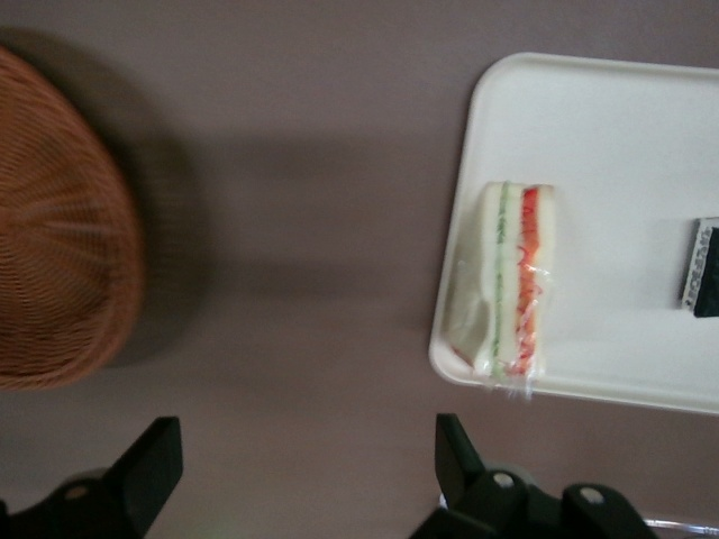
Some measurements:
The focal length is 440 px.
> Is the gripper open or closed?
The gripper is open.
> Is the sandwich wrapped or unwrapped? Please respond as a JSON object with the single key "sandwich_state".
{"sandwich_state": "wrapped"}
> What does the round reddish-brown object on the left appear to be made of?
It appears to be made of woven wicker or a similar woven material.
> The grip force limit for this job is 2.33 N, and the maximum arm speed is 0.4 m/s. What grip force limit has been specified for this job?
The specified grip force limit is 2.33 N.
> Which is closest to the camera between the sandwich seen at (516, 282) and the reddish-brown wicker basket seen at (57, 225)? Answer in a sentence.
Between the sandwich seen at (516, 282) and the reddish-brown wicker basket seen at (57, 225), the one more in the foreground is the sandwich.
